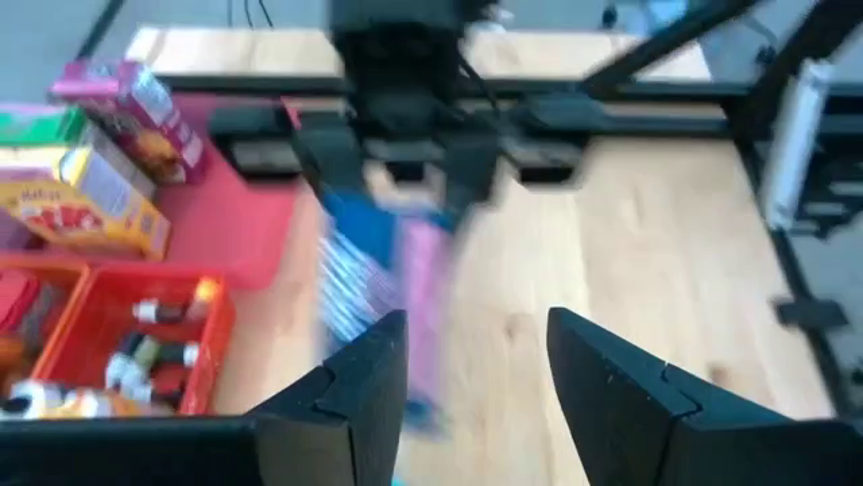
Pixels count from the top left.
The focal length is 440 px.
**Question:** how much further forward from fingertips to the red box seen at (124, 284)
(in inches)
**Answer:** 9.3 in

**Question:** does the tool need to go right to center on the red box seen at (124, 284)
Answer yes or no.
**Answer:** no

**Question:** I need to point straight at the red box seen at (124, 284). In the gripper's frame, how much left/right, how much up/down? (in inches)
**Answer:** 10.8 in left and 3.9 in down

